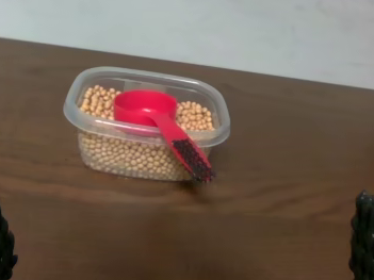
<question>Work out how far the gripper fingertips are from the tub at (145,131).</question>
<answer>0.209 m</answer>
